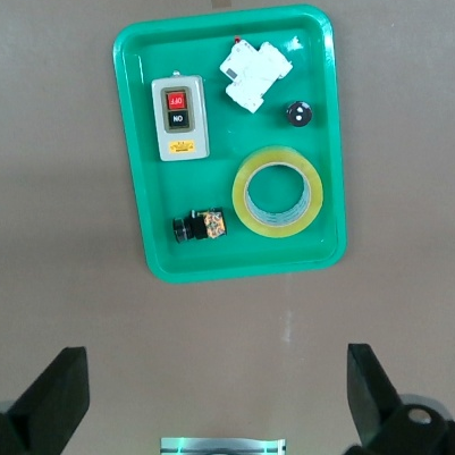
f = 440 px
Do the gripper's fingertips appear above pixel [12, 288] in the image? no
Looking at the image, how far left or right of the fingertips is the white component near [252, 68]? right: 1.5 centimetres
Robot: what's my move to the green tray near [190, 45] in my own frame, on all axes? left: 6.1 centimetres / up: 20.3 centimetres / forward: 39.6 centimetres
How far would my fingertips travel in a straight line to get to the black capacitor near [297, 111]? 38.6 centimetres
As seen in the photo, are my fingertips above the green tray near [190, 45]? no
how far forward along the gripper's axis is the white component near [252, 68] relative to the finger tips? 36.9 centimetres
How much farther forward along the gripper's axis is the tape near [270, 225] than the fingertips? 38.5 centimetres
